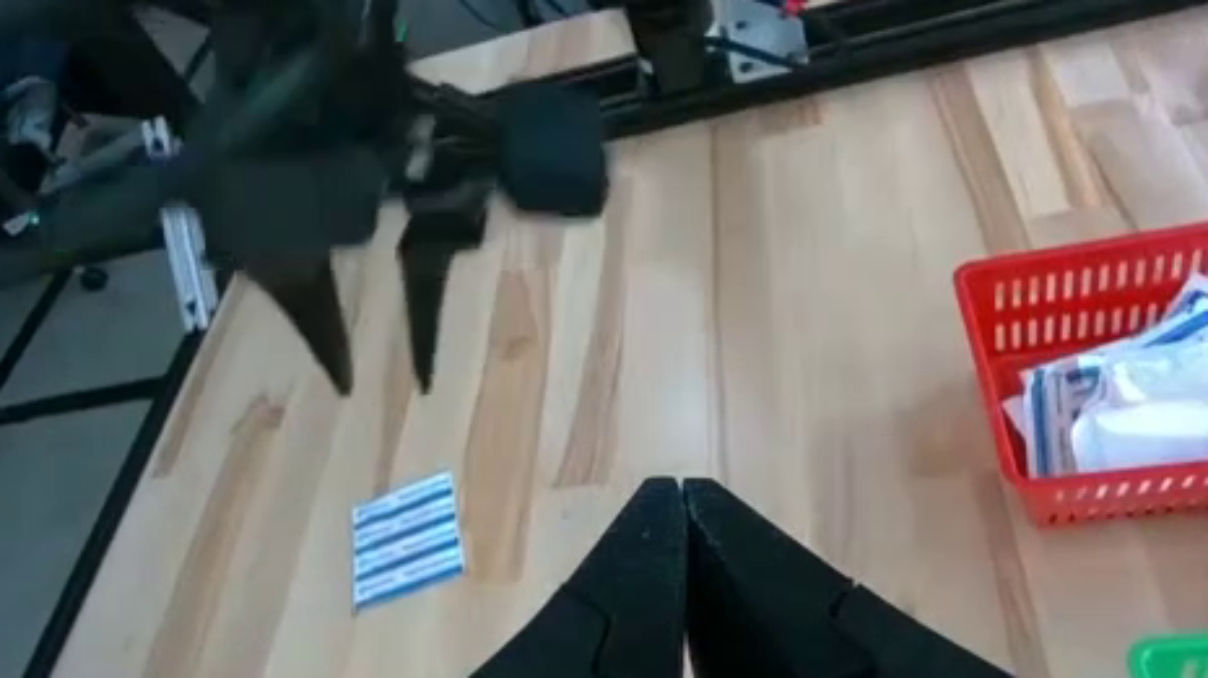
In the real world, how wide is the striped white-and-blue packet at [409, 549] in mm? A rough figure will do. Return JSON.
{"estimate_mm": 60}
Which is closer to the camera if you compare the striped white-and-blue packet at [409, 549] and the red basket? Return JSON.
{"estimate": "red basket"}
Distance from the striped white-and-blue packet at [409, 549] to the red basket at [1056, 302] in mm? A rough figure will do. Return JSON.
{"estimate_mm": 330}
